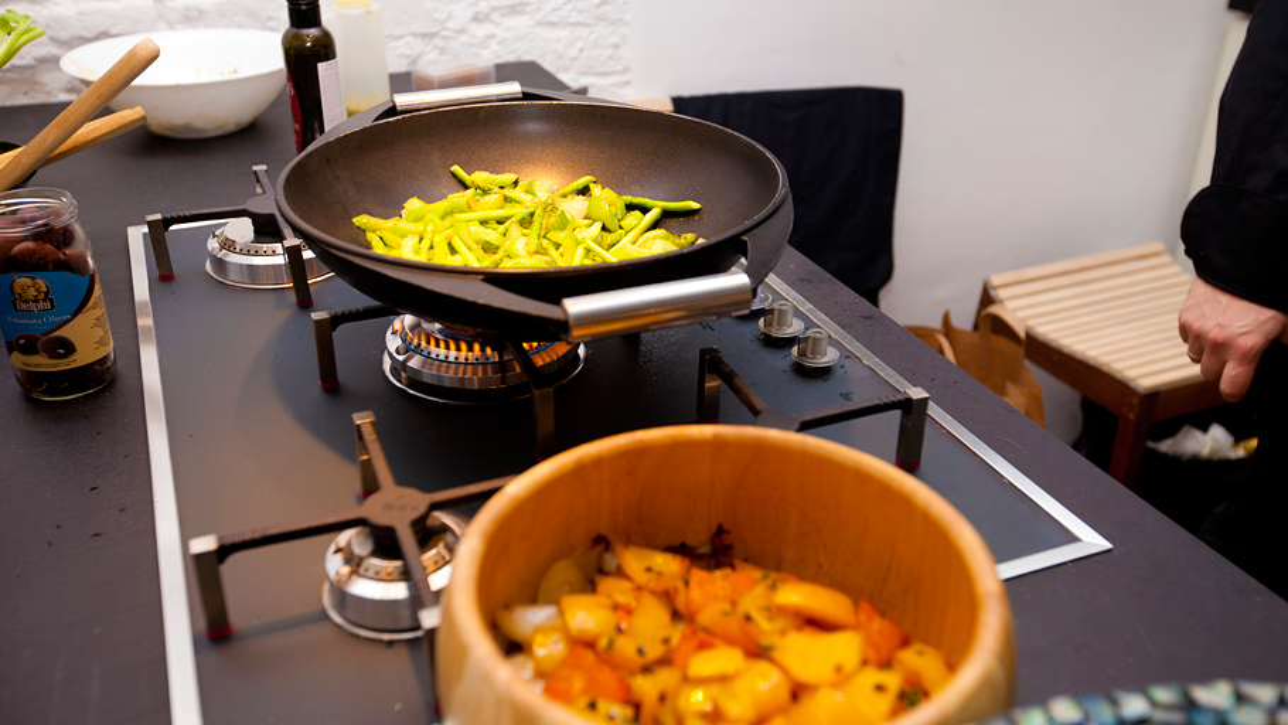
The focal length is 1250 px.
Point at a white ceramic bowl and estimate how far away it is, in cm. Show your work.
Pixel: (191, 77)
Edges: (64, 71), (285, 82)
Span in pixels = √((285 − 64)² + (82 − 71)²) = 221 px
Real span ≈ 23.3 cm
Depth = focal length × real span / span in pixels = 1250 × 23.3 / 221 = 131.8 cm
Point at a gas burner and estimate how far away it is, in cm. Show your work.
Pixel: (364, 555)
Edges: (200, 586), (511, 476)
Span in pixels = √((511 − 200)² + (586 − 476)²) = 330 px
Real span ≈ 19.2 cm
Depth = focal length × real span / span in pixels = 1250 × 19.2 / 330 = 72.7 cm
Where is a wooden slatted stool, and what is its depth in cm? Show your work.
Pixel: (1110, 339)
Edges: (1050, 265), (1175, 415)
Span in pixels = √((1175 − 1050)² + (415 − 265)²) = 195 px
Real span ≈ 28.7 cm
Depth = focal length × real span / span in pixels = 1250 × 28.7 / 195 = 184.0 cm
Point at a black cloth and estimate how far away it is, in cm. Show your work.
Pixel: (828, 169)
Edges: (772, 92), (893, 268)
Span in pixels = √((893 − 772)² + (268 − 92)²) = 214 px
Real span ≈ 31.4 cm
Depth = focal length × real span / span in pixels = 1250 × 31.4 / 214 = 183.4 cm
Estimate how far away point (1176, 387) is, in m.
1.676
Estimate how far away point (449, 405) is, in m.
0.892
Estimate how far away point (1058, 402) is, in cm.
219.4
